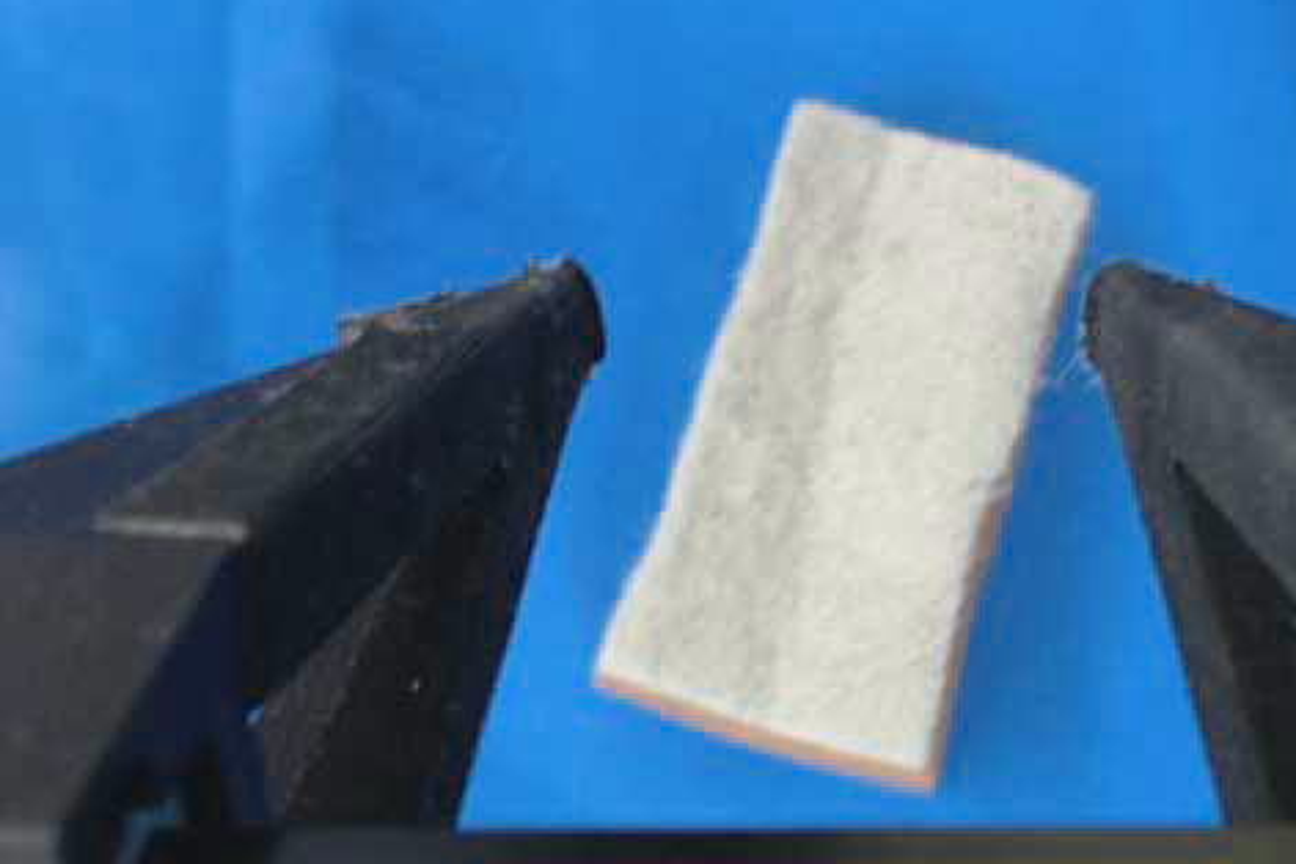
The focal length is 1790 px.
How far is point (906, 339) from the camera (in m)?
0.309
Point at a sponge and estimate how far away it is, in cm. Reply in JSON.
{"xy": [854, 433], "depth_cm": 30.2}
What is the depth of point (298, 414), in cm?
10.5
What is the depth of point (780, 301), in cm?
31.0
